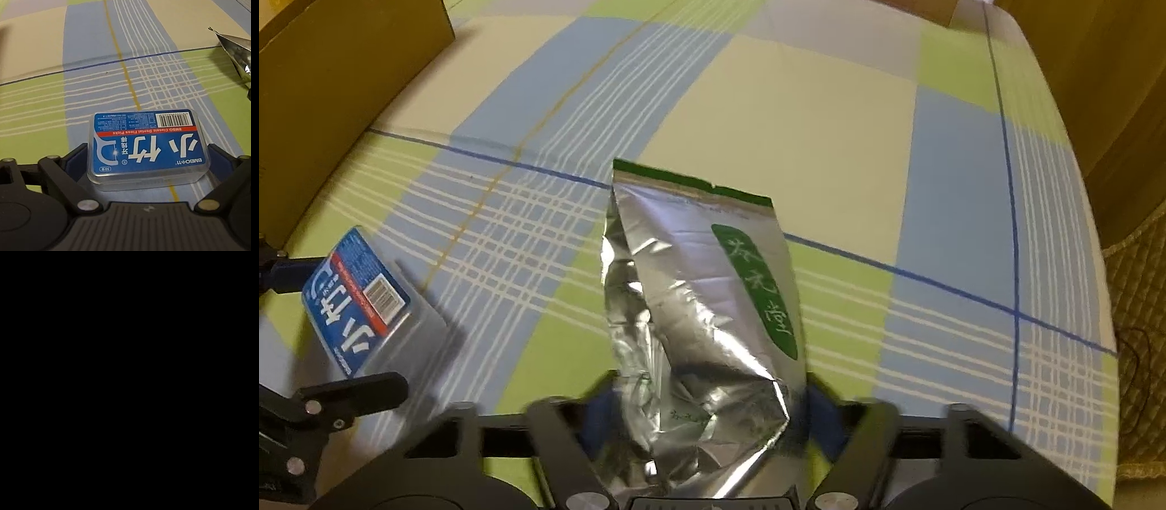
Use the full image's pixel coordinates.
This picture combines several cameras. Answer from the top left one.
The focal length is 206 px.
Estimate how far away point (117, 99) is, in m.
0.20
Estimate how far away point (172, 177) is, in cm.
12.9
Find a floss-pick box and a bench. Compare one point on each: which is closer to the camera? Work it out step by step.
Floss-pick box: at (147, 142), depth: about 13.4 cm
Bench: at (48, 36), depth: about 25.9 cm
Depths: 13.4 < 25.9
Closer to the camera: floss-pick box
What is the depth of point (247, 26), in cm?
33.1
